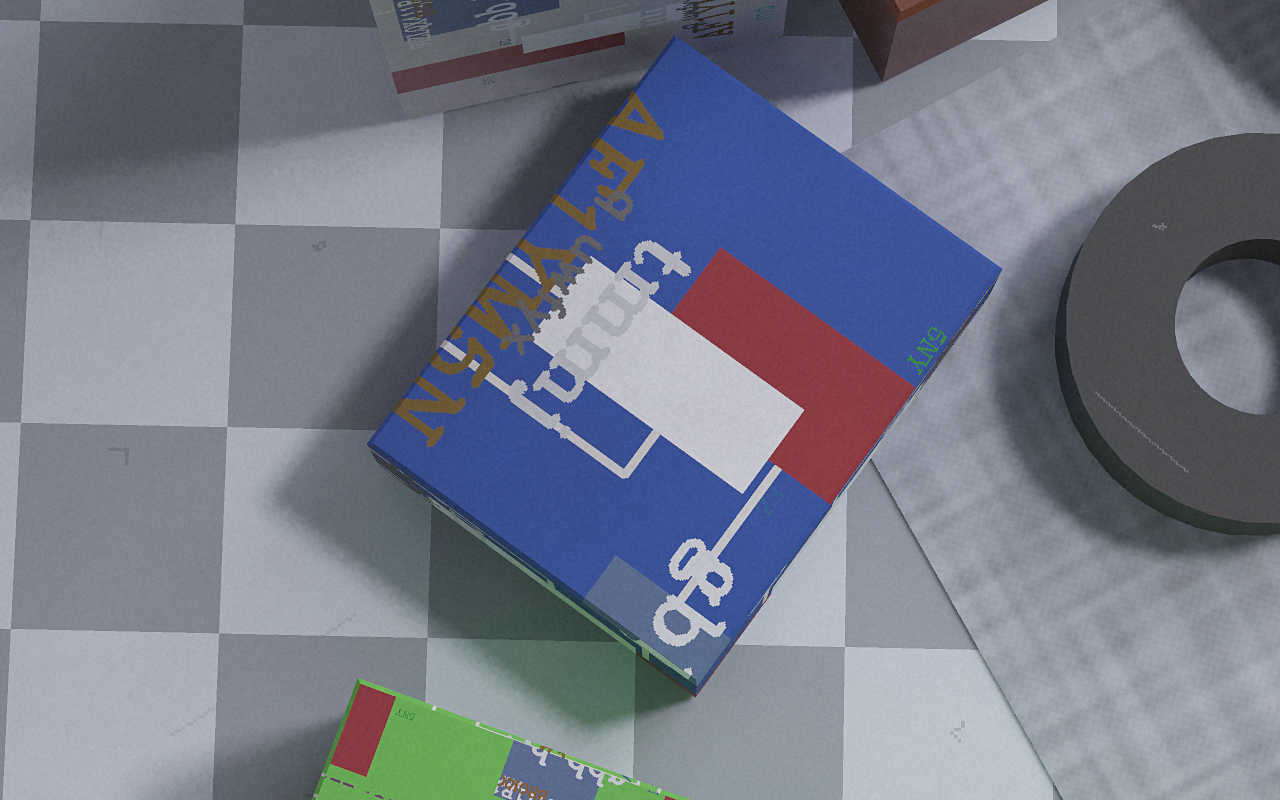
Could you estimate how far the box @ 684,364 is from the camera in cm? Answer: 64.2 cm
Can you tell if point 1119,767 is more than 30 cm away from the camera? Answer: yes
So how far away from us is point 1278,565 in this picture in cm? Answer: 66.5 cm
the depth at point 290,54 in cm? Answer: 68.2 cm
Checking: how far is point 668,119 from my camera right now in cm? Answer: 64.9 cm
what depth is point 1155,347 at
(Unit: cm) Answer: 65.2 cm
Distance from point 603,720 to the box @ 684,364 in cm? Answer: 6.9 cm
